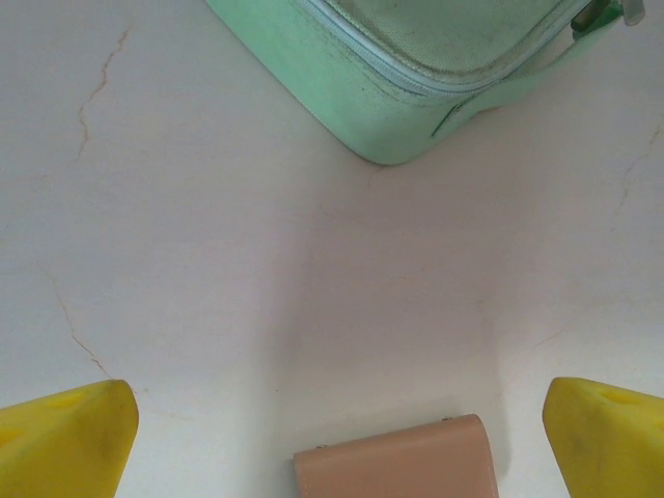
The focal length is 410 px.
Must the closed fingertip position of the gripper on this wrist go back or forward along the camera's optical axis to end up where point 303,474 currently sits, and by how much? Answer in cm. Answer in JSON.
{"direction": "forward", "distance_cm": 10.9}

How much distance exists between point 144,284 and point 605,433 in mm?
226

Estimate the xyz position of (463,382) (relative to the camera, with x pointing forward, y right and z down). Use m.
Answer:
(0.246, 0.079, 0.081)

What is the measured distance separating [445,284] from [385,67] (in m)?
0.135

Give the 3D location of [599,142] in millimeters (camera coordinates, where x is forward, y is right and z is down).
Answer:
(299, 198, -78)

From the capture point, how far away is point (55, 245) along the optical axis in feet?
0.765

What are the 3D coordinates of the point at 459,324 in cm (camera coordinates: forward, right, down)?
(25.4, 7.9, 4.7)

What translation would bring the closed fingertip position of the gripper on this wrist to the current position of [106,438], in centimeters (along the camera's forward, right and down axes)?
(-1.0, -4.8, 0.4)

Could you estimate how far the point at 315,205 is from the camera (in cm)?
25.9

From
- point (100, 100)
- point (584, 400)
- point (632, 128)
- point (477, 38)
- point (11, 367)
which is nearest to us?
point (584, 400)

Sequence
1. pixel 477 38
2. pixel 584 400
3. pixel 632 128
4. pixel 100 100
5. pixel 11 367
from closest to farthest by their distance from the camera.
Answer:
pixel 584 400 → pixel 477 38 → pixel 11 367 → pixel 100 100 → pixel 632 128

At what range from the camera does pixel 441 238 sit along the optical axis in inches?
10.43

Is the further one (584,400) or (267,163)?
(267,163)

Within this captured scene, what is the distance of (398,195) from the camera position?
0.268m

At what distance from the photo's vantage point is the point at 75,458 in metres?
0.074

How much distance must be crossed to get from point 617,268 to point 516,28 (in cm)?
17.8

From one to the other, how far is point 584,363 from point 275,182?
0.229m

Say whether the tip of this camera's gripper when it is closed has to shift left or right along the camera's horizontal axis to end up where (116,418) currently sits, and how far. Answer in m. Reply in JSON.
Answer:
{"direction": "left", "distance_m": 0.048}

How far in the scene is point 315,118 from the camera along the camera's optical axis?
272 millimetres

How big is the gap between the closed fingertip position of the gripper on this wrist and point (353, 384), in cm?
15.1

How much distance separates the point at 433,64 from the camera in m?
0.189

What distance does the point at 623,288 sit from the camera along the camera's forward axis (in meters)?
0.274

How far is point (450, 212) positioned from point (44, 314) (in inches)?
9.86

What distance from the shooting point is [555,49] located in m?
0.280

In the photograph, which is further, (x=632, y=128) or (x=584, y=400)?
(x=632, y=128)

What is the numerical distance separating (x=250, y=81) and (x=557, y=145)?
223 mm

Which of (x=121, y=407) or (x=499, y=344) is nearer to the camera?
(x=121, y=407)
